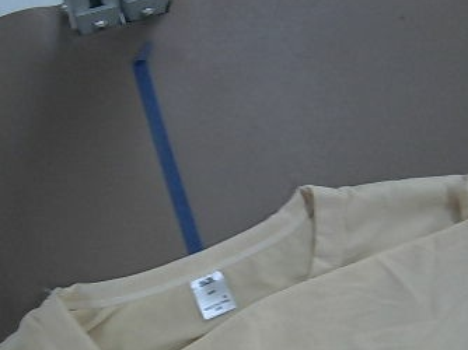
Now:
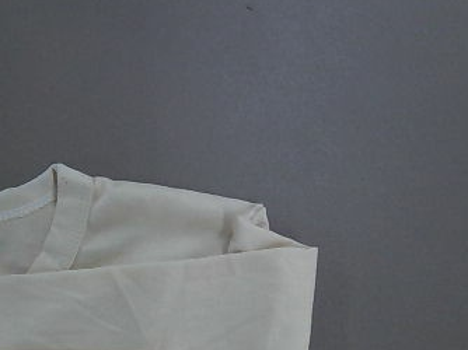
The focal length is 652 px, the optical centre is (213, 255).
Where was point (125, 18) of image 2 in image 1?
[309, 53]
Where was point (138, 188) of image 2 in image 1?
[371, 187]
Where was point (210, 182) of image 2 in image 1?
[425, 167]
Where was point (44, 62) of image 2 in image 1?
[259, 107]
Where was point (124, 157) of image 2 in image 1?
[350, 166]
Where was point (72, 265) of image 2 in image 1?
[342, 262]
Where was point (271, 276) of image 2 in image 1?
out of view
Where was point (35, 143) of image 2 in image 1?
[278, 174]
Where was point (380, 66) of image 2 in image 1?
out of view
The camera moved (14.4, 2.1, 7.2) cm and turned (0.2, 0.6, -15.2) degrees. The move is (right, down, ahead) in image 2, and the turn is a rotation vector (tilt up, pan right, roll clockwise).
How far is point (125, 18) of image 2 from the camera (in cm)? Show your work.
Same point in image 1: (309, 53)
Lens distortion: small
Without the rotation = (309, 53) rotated by (-0.2, -0.6, 15.2) degrees = (351, 87)
Disparity in x = 351 - 125 = 226 px
Pixels from centre = 351 - 213 = 138 px
Depth = (focal length × move right - pixels from centre × move ahead) / disparity = (652 × 14.4 - 138 × 7.2) / 226 = (9388.8 - 993.6) / 226 = 8395.2 / 226 = 37.1 cm
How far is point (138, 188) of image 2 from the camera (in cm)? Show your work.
Same point in image 1: (371, 187)
Lens distortion: small
Without the rotation = (371, 187) rotated by (-0.2, -0.6, 15.2) degrees = (376, 232)
Disparity in x = 376 - 138 = 238 px
Pixels from centre = 376 - 213 = 163 px
Depth = (focal length × move right - pixels from centre × move ahead) / disparity = (652 × 14.4 - 163 × 7.2) / 238 = (9388.8 - 1173.6) / 238 = 8215.2 / 238 = 34.5 cm
